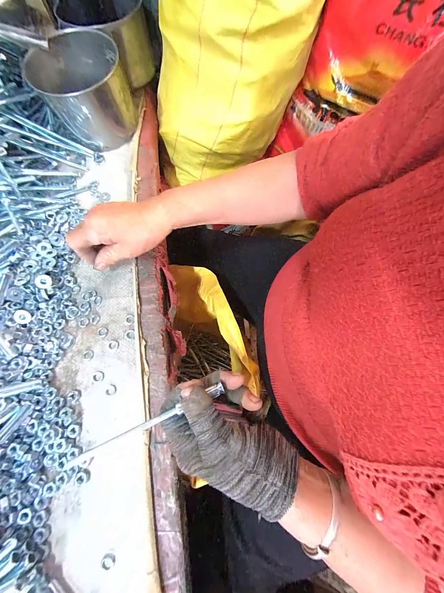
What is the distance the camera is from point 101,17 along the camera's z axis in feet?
1.230

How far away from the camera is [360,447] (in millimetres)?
176

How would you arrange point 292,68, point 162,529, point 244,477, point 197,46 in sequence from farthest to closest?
point 292,68
point 197,46
point 162,529
point 244,477

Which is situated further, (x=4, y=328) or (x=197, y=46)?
(x=197, y=46)

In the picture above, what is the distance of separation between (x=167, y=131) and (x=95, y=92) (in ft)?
0.432

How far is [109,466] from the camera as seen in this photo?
10.45 inches

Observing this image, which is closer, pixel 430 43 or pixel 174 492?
pixel 174 492

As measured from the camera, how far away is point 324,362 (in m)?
0.219

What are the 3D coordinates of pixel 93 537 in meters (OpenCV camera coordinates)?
(-0.137, 0.256, 0.247)

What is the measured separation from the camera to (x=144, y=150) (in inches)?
15.63

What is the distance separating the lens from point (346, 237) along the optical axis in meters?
0.205

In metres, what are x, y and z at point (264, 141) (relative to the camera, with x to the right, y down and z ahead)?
(0.084, -0.307, 0.459)

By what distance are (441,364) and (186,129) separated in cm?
48.6

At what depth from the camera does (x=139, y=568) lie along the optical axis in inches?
9.21

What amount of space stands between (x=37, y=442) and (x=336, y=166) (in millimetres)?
448

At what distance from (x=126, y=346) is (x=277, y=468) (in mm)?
220

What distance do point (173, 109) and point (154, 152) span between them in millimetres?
84

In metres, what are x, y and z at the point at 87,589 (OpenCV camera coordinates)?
(-0.135, 0.295, 0.234)

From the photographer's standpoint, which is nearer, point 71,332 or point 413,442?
point 413,442

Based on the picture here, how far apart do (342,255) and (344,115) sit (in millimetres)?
338

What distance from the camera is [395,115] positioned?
0.630ft

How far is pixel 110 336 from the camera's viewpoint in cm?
30.8

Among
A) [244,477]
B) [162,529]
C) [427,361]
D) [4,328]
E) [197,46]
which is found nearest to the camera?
[427,361]
